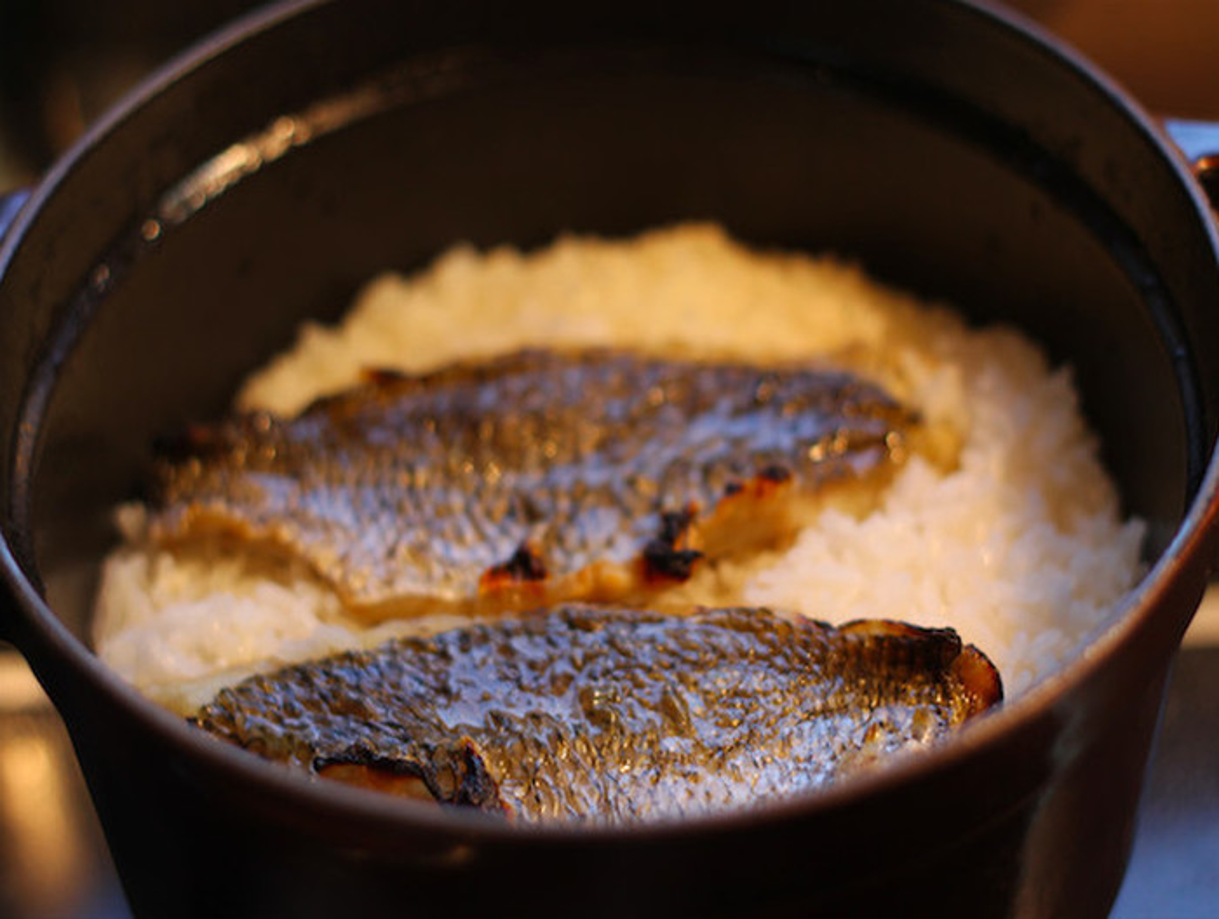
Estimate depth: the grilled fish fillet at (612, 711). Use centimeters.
35.5
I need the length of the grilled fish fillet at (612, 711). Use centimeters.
13.1
